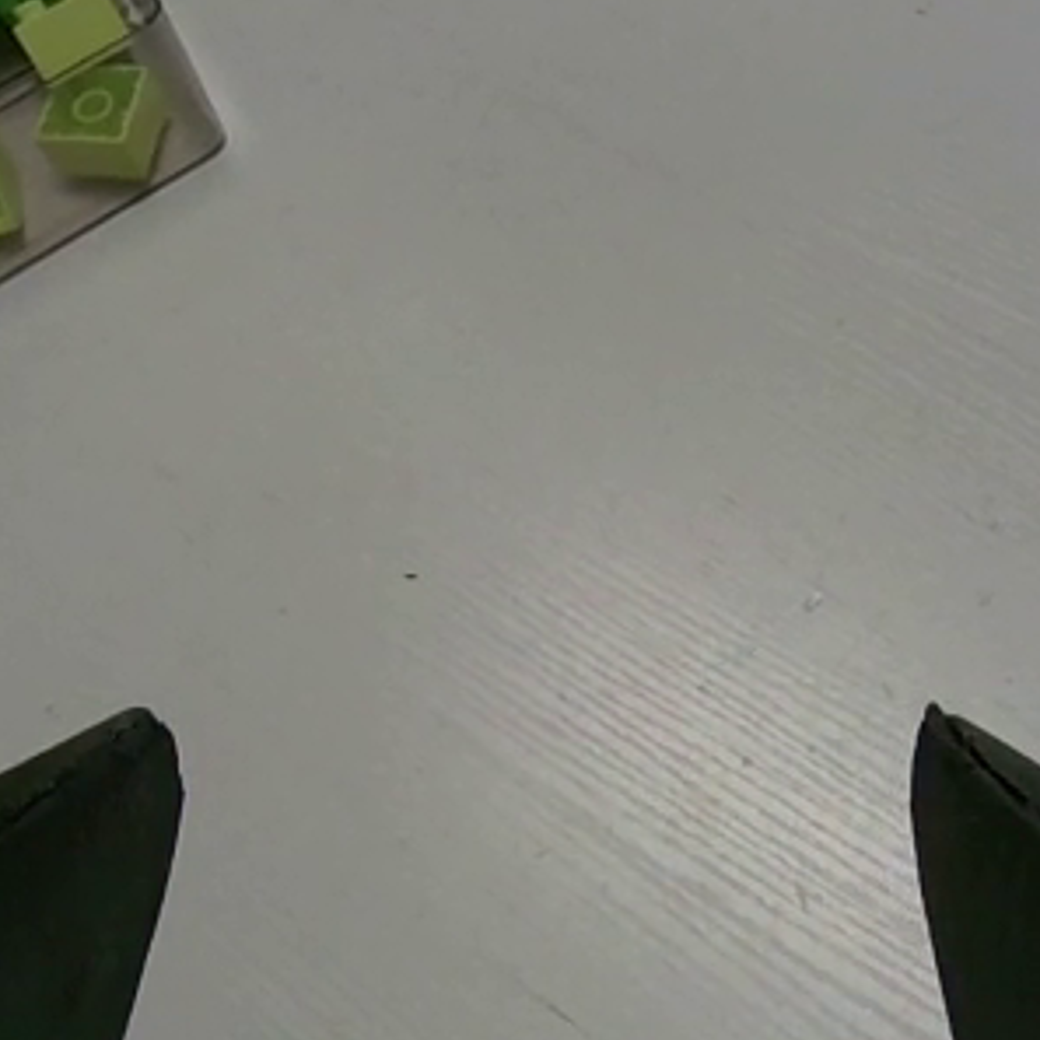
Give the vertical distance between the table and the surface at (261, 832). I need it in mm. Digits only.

0

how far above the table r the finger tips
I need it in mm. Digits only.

213

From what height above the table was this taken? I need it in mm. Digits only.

356

